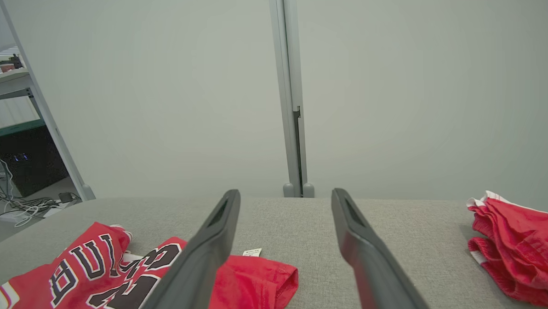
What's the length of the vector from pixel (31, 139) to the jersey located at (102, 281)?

69.9 in

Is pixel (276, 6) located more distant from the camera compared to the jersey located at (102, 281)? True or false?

True

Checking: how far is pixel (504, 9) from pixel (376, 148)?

17.3 in

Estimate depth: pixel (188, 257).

2.7 in

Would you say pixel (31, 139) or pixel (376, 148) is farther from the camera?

Pixel (31, 139)

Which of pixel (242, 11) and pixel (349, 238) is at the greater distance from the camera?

Pixel (242, 11)

